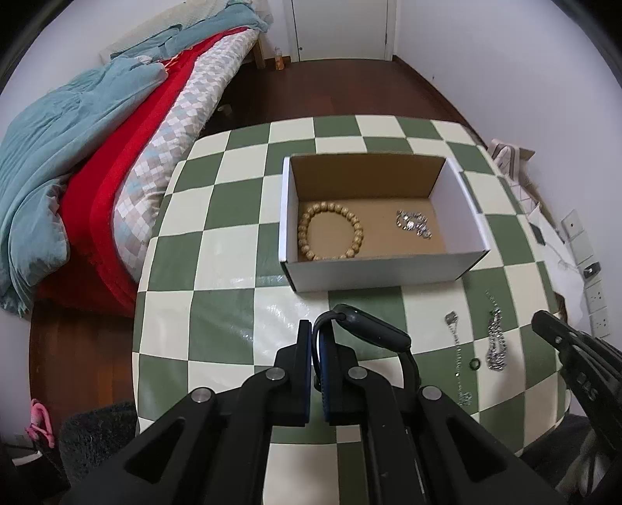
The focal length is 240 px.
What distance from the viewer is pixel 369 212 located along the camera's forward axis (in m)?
0.276

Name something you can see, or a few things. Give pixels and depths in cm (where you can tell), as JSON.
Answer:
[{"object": "open cardboard box", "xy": [385, 272], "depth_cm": 20.1}, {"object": "heaped silver chain", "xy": [497, 342]}, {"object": "wooden bead bracelet", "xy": [331, 235]}, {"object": "checkered desk", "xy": [218, 241], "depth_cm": 27.5}, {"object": "bed", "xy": [117, 155]}, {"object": "thin pendant chain", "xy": [458, 363]}]

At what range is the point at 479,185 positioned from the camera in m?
0.290

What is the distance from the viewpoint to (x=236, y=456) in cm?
4.1

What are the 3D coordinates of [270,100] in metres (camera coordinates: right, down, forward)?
(-0.271, -1.034, 1.238)

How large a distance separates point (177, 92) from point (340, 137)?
54.2cm

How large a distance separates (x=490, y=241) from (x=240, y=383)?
1.118 ft

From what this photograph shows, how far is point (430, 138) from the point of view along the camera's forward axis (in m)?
0.339

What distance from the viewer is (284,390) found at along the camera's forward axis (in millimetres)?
74

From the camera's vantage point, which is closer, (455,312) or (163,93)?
(455,312)

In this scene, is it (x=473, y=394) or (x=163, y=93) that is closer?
(x=473, y=394)

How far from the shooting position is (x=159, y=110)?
0.413 m

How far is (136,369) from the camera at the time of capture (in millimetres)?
209

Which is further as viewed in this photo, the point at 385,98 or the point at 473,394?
the point at 385,98

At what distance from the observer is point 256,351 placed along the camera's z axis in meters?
0.218

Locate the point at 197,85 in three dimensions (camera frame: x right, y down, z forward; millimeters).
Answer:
(-359, -552, 518)

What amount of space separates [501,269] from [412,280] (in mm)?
140

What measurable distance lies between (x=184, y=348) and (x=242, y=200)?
0.651 ft
